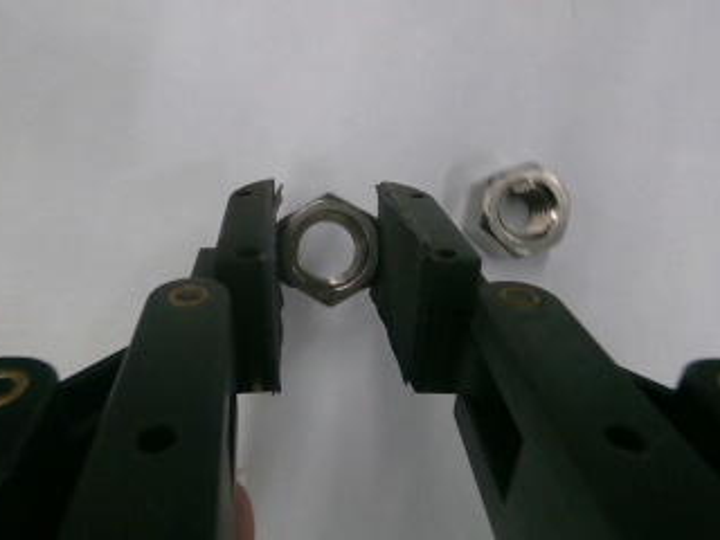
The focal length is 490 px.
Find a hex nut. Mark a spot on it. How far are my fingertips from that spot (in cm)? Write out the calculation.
Where the fingertips would meet: pixel (321, 249), depth: about 10.8 cm
Hex nut: pixel (525, 181), depth: about 11.8 cm
Forward = object depth - fingertip depth = 11.8 - 10.8 = 1.0 cm
Right of the fingertips: about 5.0 cm
Down from the fingertips: about -1.7 cm
Total distance = sqrt(forward^2 + right^2 + down^2) = sqrt(1.0^2 + 5.0^2 + (-1.7)^2) = 5.4 cm
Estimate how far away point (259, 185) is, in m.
0.11
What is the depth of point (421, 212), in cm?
9.4
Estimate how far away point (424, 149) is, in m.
0.13
